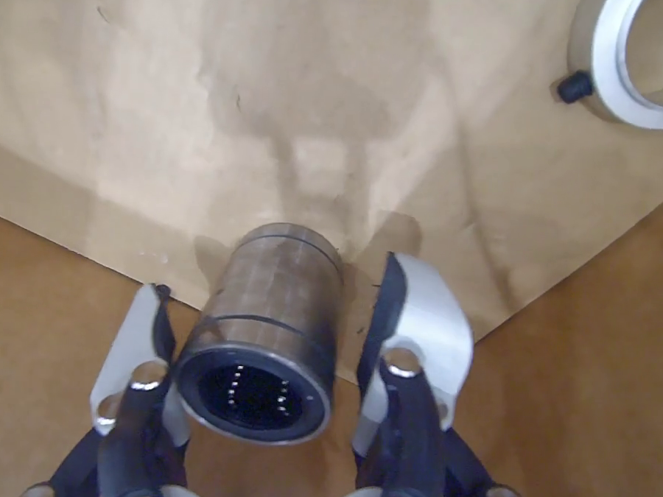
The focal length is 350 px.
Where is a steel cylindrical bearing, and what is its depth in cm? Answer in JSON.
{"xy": [267, 336], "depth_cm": 9.7}
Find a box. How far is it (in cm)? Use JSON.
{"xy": [48, 57], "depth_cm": 11.8}
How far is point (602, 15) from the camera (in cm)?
7.6
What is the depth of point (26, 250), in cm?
16.0
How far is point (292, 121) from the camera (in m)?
0.119
